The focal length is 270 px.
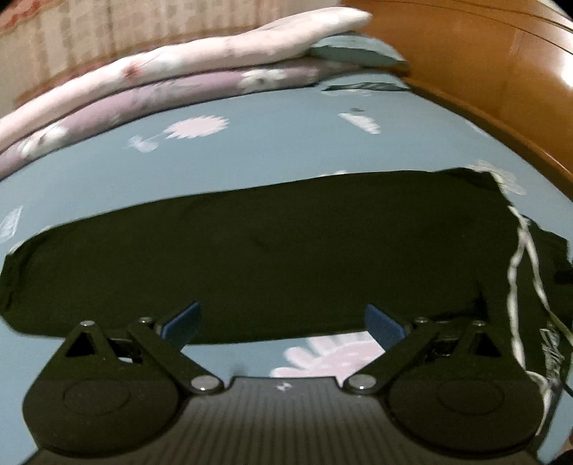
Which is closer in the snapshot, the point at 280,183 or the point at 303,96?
the point at 280,183

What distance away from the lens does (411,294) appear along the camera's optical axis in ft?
0.85

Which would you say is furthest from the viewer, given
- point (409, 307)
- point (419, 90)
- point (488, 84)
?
point (419, 90)

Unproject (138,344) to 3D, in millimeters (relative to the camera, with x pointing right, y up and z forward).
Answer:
(-51, -36, 79)

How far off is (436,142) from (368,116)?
0.640ft

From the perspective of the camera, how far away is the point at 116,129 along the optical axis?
618mm

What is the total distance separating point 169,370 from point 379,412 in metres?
0.06

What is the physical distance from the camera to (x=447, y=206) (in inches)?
14.12

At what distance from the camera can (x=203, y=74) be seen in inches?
27.32

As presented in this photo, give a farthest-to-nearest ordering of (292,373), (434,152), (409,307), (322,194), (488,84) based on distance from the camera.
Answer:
(488,84)
(434,152)
(322,194)
(409,307)
(292,373)

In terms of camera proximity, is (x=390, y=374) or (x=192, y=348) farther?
(x=192, y=348)

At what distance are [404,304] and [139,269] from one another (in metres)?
0.29

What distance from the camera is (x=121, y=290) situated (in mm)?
253

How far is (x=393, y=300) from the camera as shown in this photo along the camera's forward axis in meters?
0.26

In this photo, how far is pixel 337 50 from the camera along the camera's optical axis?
0.76 metres

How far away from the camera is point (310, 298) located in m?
0.26

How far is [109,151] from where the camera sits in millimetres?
508

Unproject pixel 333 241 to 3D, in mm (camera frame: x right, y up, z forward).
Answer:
(57, 2, 312)

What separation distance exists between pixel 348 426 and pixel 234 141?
20.69 inches

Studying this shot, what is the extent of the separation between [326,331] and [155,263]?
20.1 cm

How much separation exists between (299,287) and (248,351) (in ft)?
0.27

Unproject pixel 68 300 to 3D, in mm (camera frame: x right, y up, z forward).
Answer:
(-256, -69, 235)

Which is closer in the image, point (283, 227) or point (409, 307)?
point (409, 307)
